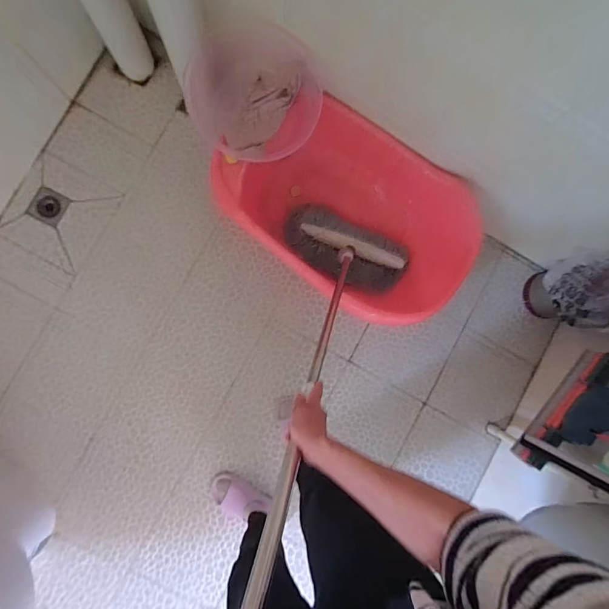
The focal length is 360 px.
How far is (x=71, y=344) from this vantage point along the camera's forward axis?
1176 millimetres

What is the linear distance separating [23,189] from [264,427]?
1.101m

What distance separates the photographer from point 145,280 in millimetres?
1205

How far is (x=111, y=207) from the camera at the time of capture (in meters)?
1.211

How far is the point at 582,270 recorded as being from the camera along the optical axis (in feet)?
3.379

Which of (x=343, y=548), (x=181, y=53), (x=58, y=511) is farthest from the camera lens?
(x=58, y=511)

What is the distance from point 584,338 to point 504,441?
0.441 m

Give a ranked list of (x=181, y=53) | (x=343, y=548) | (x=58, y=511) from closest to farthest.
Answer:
(x=343, y=548), (x=181, y=53), (x=58, y=511)

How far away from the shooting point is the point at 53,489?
1131 mm

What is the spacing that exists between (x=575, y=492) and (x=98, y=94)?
180.4cm

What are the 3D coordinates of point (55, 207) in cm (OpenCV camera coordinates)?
(-81.6, -31.9, 119.4)

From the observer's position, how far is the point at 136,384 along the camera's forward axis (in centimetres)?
118.4

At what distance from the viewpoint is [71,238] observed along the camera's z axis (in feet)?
3.921

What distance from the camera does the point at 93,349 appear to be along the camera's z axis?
118.2 cm

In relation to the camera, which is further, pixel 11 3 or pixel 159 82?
pixel 159 82

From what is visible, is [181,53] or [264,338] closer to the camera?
[181,53]

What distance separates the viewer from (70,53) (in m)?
1.079

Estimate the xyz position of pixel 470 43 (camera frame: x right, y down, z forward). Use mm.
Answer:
(391, -614, 860)

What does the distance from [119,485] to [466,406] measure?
118.8 centimetres

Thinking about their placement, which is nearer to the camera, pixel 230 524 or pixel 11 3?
pixel 11 3

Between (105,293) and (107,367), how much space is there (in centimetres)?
24.1

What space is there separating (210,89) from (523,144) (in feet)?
3.163

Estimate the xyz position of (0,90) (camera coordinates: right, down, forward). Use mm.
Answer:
(-847, -597, 1016)
